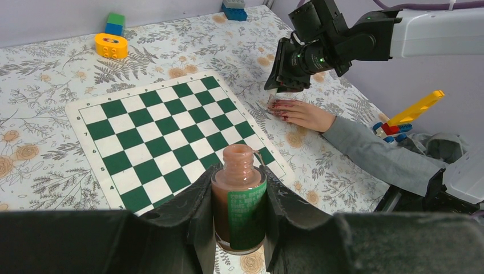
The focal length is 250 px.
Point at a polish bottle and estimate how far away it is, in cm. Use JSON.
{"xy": [239, 186], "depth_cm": 10.6}
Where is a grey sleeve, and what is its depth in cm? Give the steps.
Position in the image: (402, 168)
Edge pixels: (371, 175), (386, 143)
Span in pixels = √((386 - 371)² + (175 - 143)²) = 35 px
True span ≈ 8.5 cm
Distance from the camera = focal length · true span / span in pixels = 250 · 8.5 / 35 = 60.7 cm
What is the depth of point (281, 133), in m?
0.58
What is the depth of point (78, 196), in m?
0.37
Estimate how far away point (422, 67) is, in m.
0.67
